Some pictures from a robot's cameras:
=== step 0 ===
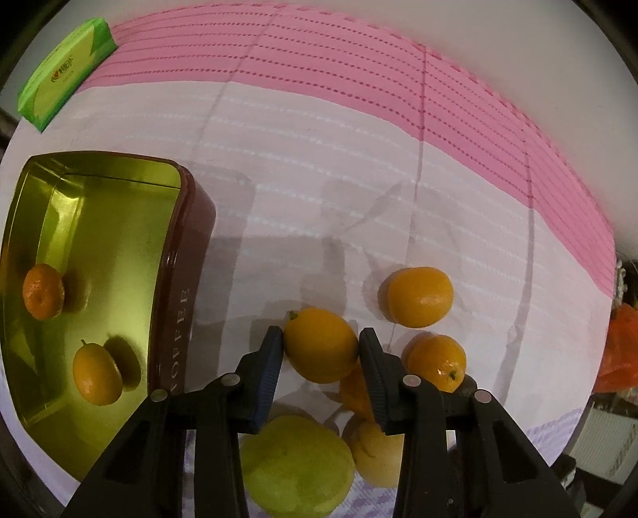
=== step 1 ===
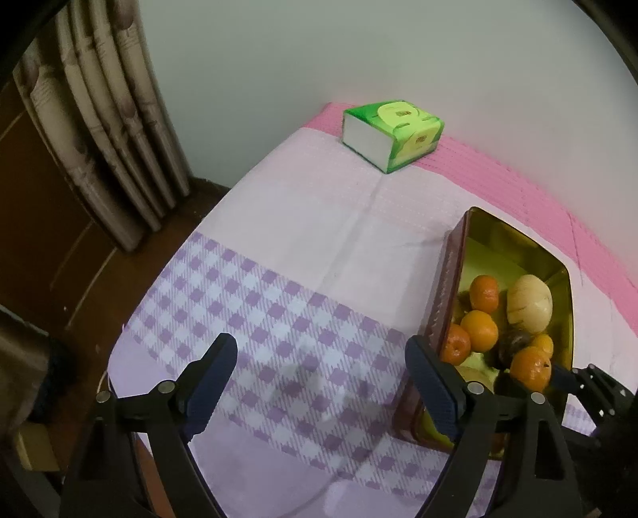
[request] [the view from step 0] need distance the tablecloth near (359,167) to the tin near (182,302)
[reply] about 0.132 m
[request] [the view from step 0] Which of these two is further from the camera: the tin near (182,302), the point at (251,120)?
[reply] the point at (251,120)
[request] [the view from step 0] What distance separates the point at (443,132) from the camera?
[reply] about 0.163 m
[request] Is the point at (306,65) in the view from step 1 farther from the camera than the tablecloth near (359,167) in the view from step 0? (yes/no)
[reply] yes
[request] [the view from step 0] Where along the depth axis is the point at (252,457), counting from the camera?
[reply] about 0.089 m
